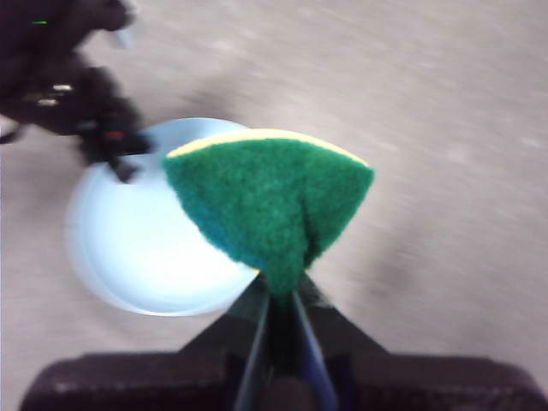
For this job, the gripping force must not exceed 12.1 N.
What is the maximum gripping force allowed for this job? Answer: The maximum gripping force allowed is 12.1 N.
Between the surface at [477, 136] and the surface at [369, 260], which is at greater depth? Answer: The surface at [477, 136]
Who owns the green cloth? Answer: The photo can't show who owns the green cloth.
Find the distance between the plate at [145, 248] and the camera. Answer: Approx. 356mm
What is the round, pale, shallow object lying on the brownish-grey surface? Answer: A plate
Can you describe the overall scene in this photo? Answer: A dark gripper at the bottom of the view holds a green cloth with a pale yellow edge. Behind it, a pale blue plate rests on a brownish-grey surface. A dark mechanical-looking object reaches in from the upper left.
